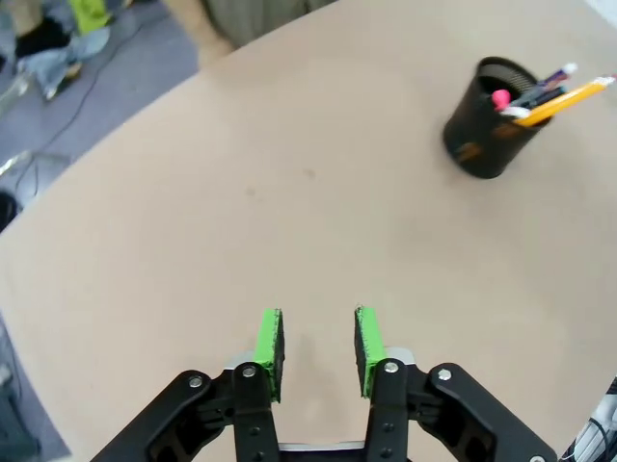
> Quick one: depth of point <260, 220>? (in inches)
12.2 inches.
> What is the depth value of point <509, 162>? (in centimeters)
30.2 centimeters.
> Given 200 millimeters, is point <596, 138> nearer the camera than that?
Nope.
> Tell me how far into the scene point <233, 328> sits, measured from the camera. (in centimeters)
28.3 centimeters.
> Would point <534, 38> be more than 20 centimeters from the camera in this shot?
Yep.
